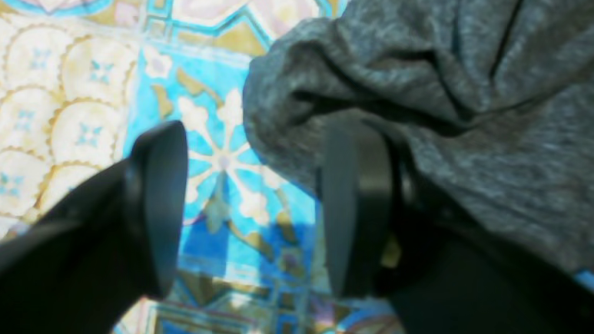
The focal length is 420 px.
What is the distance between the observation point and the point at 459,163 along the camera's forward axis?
183 mm

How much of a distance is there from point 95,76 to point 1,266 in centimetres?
14.4

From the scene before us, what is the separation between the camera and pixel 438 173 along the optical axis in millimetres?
183

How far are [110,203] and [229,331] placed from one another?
122 mm

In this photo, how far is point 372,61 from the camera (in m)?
0.162

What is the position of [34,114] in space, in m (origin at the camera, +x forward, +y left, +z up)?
(0.179, 0.118, 0.024)

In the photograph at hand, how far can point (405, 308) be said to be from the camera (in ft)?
0.300

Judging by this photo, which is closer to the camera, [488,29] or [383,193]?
[383,193]

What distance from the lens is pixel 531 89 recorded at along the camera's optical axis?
7.08 inches

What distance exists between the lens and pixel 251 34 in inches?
7.43

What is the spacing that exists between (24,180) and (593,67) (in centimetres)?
25.3

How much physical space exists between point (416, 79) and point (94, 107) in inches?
5.42

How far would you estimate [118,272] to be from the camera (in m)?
0.082

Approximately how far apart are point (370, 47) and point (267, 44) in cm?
5.0

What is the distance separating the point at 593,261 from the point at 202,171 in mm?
174

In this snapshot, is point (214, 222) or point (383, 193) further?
point (214, 222)

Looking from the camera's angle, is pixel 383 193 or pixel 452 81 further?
pixel 452 81

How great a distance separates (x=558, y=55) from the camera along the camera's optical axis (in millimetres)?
183

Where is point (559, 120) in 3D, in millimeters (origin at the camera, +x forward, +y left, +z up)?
(186, -112, 20)

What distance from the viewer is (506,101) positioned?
17.7cm

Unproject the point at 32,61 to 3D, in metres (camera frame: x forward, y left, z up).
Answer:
(0.180, 0.119, 0.047)
